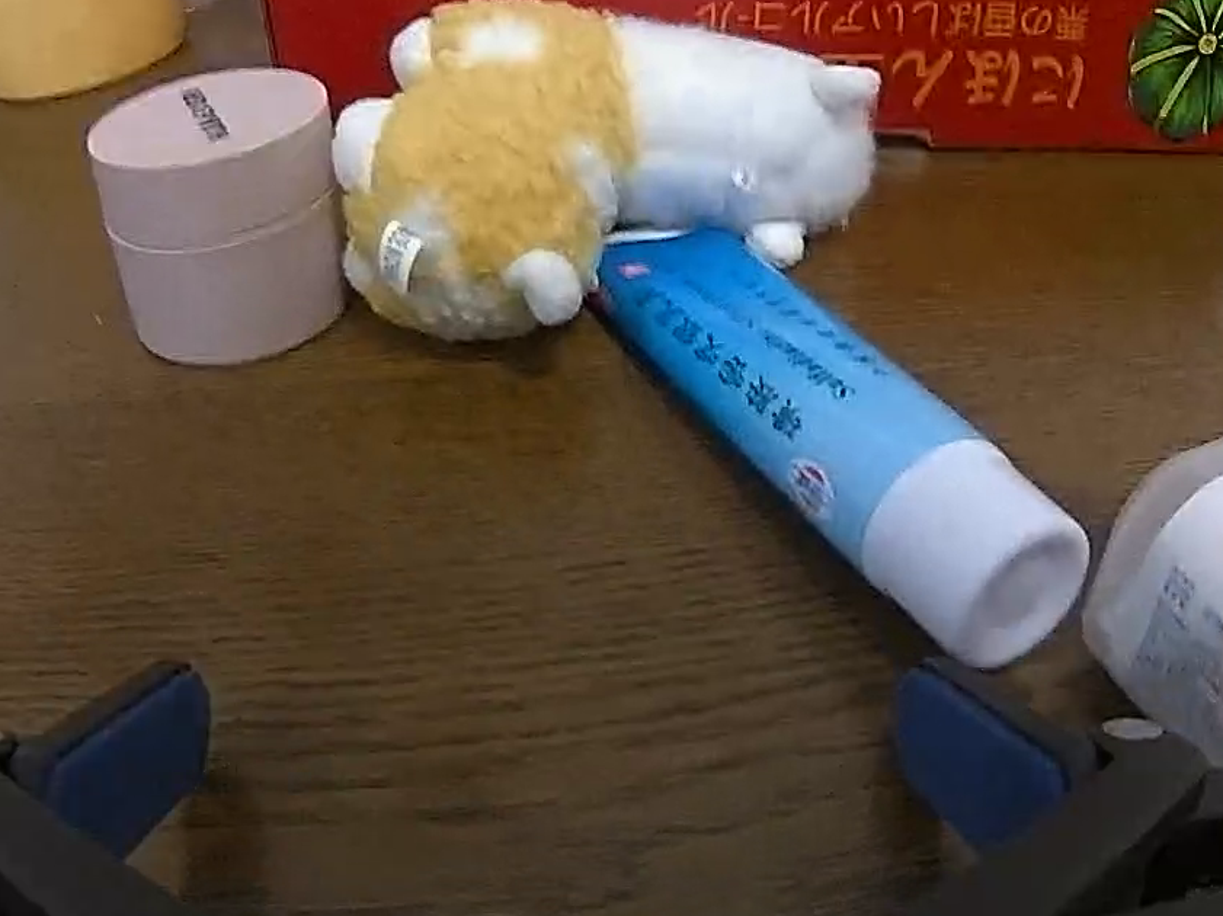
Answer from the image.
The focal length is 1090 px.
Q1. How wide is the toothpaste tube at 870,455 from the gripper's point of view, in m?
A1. About 0.028 m

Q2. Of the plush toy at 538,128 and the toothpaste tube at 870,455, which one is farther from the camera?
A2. The plush toy

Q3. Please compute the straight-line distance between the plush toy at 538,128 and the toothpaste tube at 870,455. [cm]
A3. About 9.6 cm

